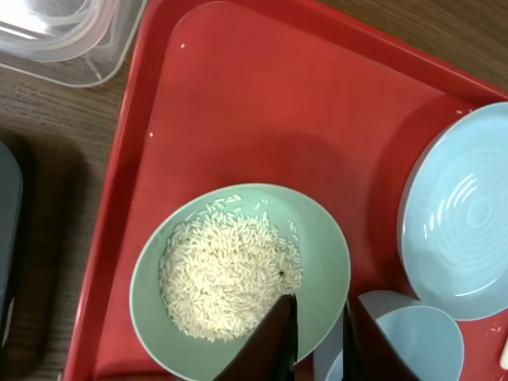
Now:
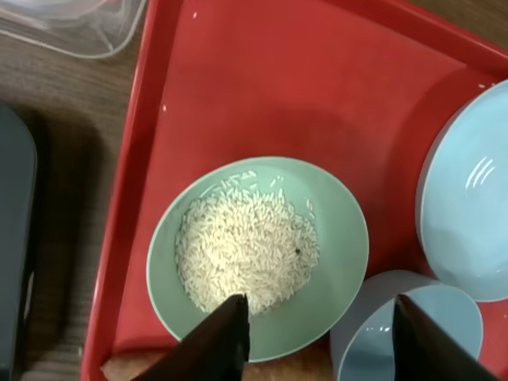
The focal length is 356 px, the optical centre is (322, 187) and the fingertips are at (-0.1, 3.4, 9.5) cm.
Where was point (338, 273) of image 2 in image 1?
[320, 294]
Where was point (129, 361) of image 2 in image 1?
out of view
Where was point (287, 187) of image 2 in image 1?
[272, 210]
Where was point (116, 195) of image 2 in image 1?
[101, 221]
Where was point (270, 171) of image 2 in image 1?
[255, 195]
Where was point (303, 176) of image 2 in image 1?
[286, 200]
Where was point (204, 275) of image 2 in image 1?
[188, 298]
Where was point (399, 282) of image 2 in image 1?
[381, 302]
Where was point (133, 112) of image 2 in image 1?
[120, 139]
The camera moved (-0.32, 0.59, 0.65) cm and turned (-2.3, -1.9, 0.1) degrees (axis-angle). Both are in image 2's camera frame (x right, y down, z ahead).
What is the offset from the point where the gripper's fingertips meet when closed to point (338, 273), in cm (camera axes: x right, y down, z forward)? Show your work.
Same point in image 1: (320, 294)
Lens distortion: small
With the camera's turn undone = (320, 294) rotated by (2.3, 1.9, -0.1) degrees = (332, 279)
Parallax in x = 332 - 338 = -6 px, too small to triangulate
Estimated depth ~ 22.8 cm
Right of the camera = (x - centre x) * depth / focal length = (338 - 322) * 22.8 / 356 = 1.0 cm
Down from the camera = (y - centre y) * depth / focal length = (273 - 187) * 22.8 / 356 = 5.5 cm
From the fingertips = (right, down, depth) - fingertips = (1.0, 5.5, 22.8) - (-0.1, 3.4, 9.5) = (1.1, 2.1, 13.3) cm
If I closed now, would that point be between the fingertips? no
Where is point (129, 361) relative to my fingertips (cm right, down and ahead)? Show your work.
Same point in image 1: out of view, so can't triangulate
Estimated depth ~ 21.4 cm
Right of the camera ~ -11.8 cm
Down from the camera ~ 10.6 cm
From the fingertips = (right, down, depth) - fingertips = (-11.8, 10.6, 21.4) - (-0.1, 3.4, 9.5) = (-11.7, 7.2, 11.9) cm
If I closed now, would that point be between the fingertips? no
